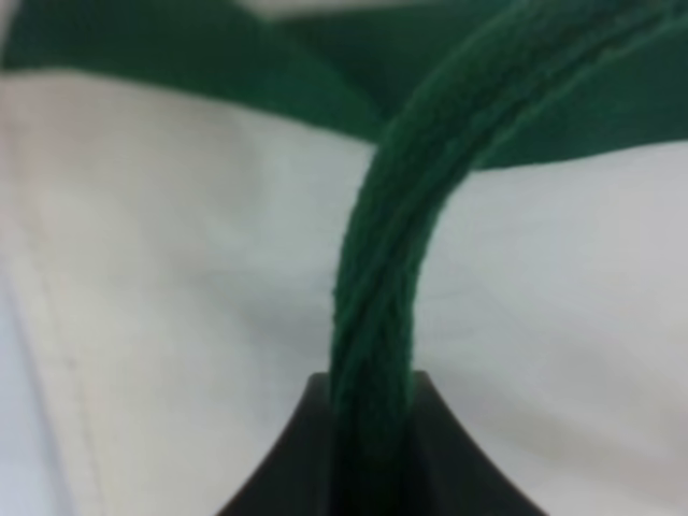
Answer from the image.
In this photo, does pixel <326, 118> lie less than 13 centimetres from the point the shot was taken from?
No
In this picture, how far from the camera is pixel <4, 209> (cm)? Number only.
19.8
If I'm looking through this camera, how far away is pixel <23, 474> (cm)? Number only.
23.7
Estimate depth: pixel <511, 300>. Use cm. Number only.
19.8
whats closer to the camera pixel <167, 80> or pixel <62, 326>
pixel <167, 80>
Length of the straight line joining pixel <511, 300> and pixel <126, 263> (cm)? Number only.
11.8
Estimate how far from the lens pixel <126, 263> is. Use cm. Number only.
20.1
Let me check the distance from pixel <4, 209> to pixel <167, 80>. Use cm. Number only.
6.5
